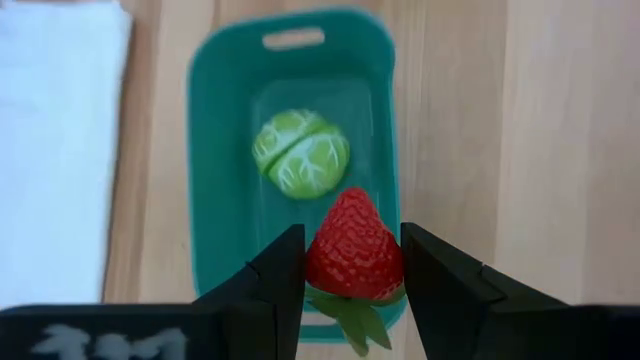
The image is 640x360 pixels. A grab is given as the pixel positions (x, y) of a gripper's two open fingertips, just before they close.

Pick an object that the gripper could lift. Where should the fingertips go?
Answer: [[279, 207], [334, 109]]

